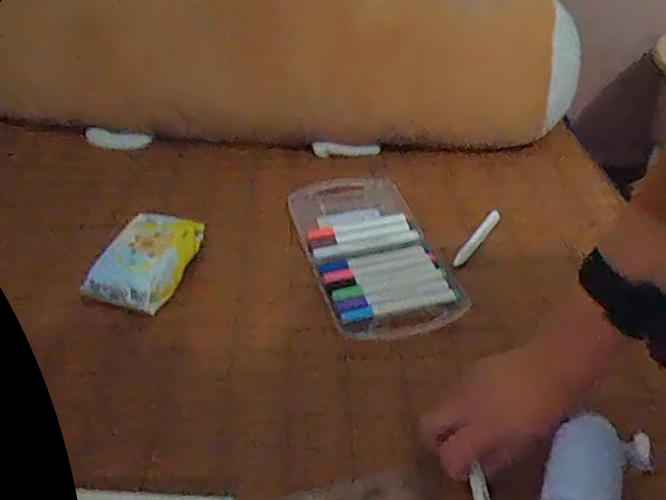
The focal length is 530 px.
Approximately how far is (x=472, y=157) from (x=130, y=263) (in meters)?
0.491

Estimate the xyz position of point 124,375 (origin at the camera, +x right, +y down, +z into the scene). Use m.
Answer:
(-0.187, 0.113, 0.474)

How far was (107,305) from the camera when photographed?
20.99 inches

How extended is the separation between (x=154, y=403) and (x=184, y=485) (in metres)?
0.086

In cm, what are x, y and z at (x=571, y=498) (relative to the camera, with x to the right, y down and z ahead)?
(15.5, 16.1, 34.2)

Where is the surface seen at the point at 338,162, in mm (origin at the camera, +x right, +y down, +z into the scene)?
(7, -125, 750)

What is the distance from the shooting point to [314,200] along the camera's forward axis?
668mm

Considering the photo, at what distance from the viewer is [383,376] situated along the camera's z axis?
1.575 feet

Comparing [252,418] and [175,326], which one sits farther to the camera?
[175,326]

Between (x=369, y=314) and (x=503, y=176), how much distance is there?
0.325 meters

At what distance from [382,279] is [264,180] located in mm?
221

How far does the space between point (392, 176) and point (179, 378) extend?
392mm

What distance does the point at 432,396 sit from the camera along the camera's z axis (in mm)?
440

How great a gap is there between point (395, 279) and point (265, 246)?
0.154 meters

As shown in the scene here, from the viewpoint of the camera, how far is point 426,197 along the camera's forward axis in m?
0.695

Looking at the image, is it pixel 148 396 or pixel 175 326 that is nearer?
pixel 148 396

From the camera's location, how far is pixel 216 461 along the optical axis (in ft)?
1.368

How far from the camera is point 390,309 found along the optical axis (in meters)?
0.536

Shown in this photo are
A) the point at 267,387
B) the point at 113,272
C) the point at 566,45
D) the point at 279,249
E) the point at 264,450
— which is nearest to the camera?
the point at 264,450

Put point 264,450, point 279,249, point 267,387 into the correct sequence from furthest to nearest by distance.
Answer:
point 279,249
point 267,387
point 264,450

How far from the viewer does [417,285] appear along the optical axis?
1.851 feet

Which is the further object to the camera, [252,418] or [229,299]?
[229,299]

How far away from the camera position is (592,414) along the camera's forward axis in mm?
378
